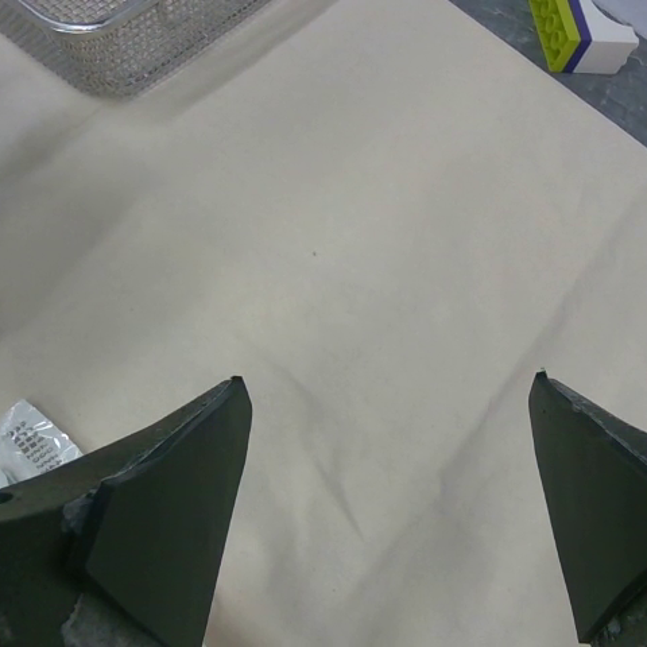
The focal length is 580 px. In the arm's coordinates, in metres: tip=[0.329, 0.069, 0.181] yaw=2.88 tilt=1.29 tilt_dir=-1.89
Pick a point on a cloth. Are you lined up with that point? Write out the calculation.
Cloth: at (360, 225)
Going straight down, the gripper lands at: (324, 478)
Offset right in the picture ≈ 0.014 m
Offset up in the picture ≈ 0.152 m
Picture right, in the arm's axes = (cos(yaw), sin(yaw)) = (cos(2.88), sin(2.88)) = (-0.966, 0.259)
Picture up, in the arm's axes = (-sin(yaw), cos(yaw)) = (-0.259, -0.966)
Move = offset right * picture right + offset up * picture up = 0.014 * (-0.966, 0.259) + 0.152 * (-0.259, -0.966) = (-0.053, -0.143) m
New position = tip + move = (0.329, 0.069) + (-0.053, -0.143) = (0.276, -0.074) m
Length of the move = sqrt((-0.053)^2 + (-0.143)^2) = 0.153 m
Lined up (within 0.02 m)? 0.153 >= 0.02, so no
